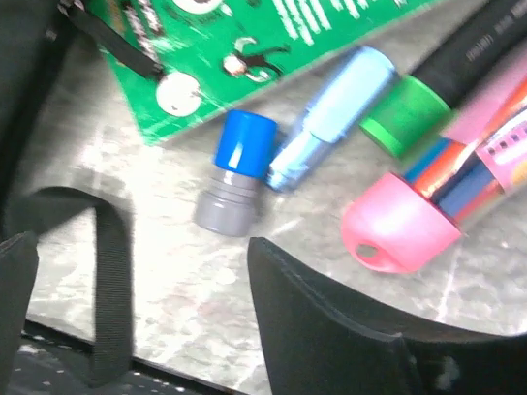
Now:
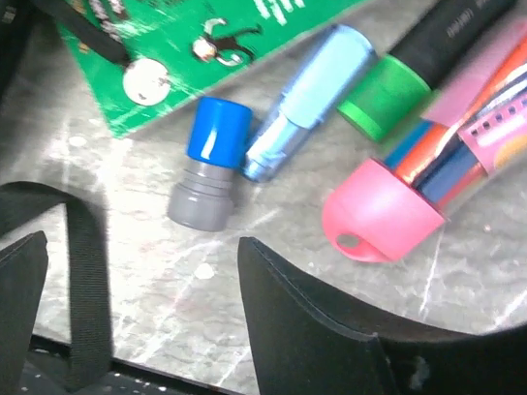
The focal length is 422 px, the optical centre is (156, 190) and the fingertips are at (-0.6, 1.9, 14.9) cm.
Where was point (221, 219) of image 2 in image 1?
[244, 225]
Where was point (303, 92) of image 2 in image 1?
[327, 108]
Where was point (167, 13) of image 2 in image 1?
[201, 31]
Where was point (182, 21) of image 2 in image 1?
[215, 39]
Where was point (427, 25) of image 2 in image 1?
[448, 49]
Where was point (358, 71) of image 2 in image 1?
[381, 89]
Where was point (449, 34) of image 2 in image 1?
[469, 58]
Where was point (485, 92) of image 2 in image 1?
[502, 113]
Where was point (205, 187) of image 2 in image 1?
[231, 195]
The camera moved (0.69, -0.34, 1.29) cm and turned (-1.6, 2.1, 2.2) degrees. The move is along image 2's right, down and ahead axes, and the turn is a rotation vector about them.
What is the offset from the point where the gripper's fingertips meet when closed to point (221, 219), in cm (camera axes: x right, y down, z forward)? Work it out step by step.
Same point in image 1: (244, 225)
Lens distortion: small
With the camera's turn undone = (244, 225) rotated by (1.6, -2.1, -2.2) degrees = (229, 210)
Disparity in y = 210 - 219 = -9 px, too small to triangulate
Depth ≈ 21.3 cm
Right of the camera = (x - centre x) × depth / focal length = (221 - 156) × 21.3 / 422 = 3.3 cm
Down from the camera = (y - centre y) × depth / focal length = (219 - 190) × 21.3 / 422 = 1.5 cm
From the fingertips = (right, down, depth) - fingertips = (3.3, 1.5, 21.3) - (-0.6, 1.9, 14.9) = (3.9, -0.4, 6.4) cm
Between the fingers? no
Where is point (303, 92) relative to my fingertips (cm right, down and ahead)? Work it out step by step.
Same point in image 1: (327, 108)
Lens distortion: small
With the camera's turn undone = (327, 108) rotated by (1.6, -2.1, -2.2) degrees = (307, 91)
Disparity in x = 307 - 303 = 4 px, too small to triangulate
Depth ≈ 20.2 cm
Right of the camera = (x - centre x) × depth / focal length = (303 - 156) × 20.2 / 422 = 7.0 cm
Down from the camera = (y - centre y) × depth / focal length = (92 - 190) × 20.2 / 422 = -4.7 cm
From the fingertips = (right, down, depth) - fingertips = (7.0, -4.7, 20.2) - (-0.6, 1.9, 14.9) = (7.6, -6.6, 5.3) cm
Between the fingers? no
